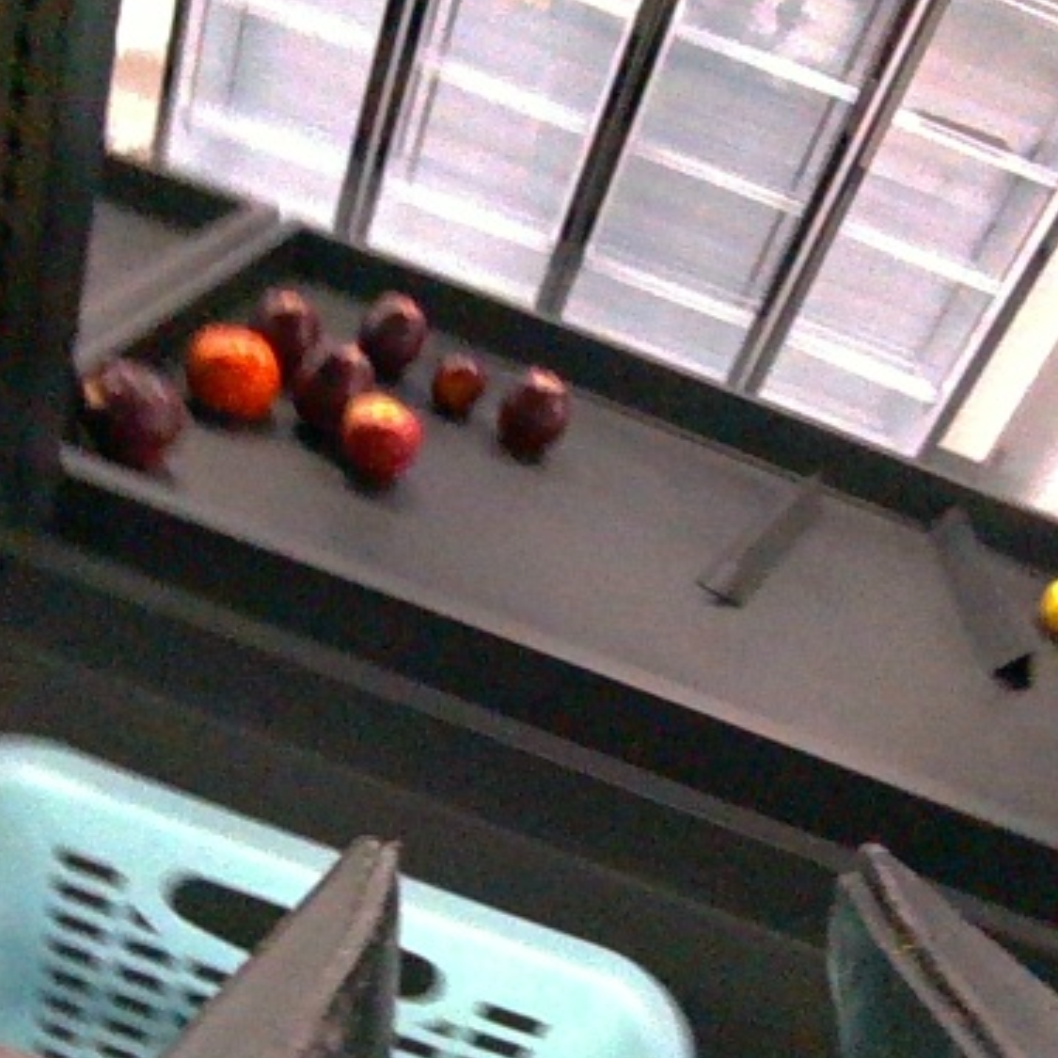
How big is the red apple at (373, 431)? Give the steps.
Real size ≈ 8.1 cm
Edge pixels: (347, 405), (407, 465)
Size in pixels = √((407 - 347)² + (465 - 405)²) = 85 px
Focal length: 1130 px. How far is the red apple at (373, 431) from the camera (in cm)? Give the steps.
Distance from the camera = focal length × real size / size in pixels = 1130 × 8.1 / 85 = 107.7 cm
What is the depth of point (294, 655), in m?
0.715
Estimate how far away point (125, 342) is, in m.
1.027
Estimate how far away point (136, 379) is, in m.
0.941
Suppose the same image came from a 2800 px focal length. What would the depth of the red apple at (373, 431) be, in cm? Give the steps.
Distance from the camera = focal length × real size / size in pixels = 2800 × 8.1 / 85 = 266.8 cm
